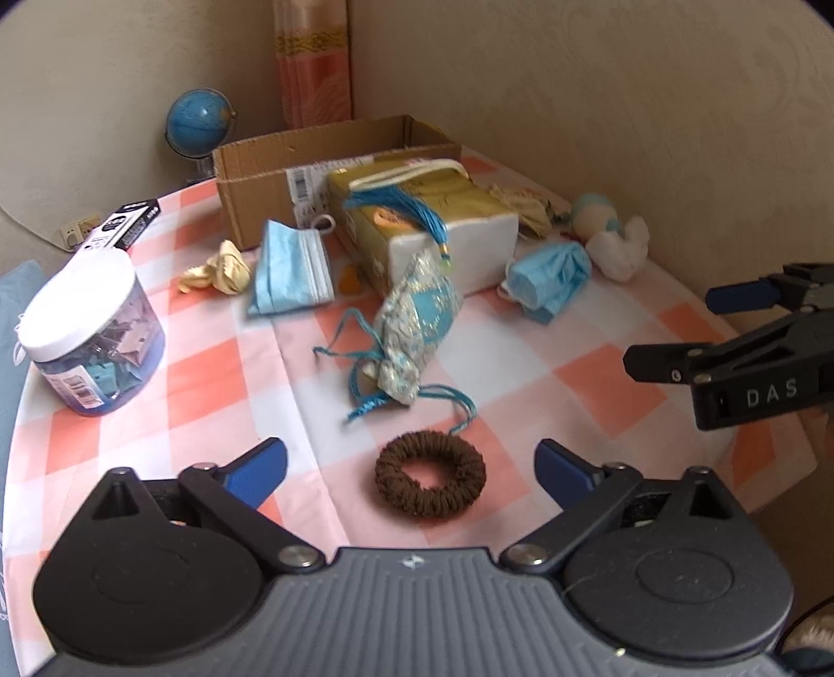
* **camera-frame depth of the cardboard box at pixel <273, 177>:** 27.7 centimetres
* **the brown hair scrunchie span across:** 4.9 centimetres
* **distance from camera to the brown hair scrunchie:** 15.8 centimetres
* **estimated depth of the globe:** 81.4 centimetres
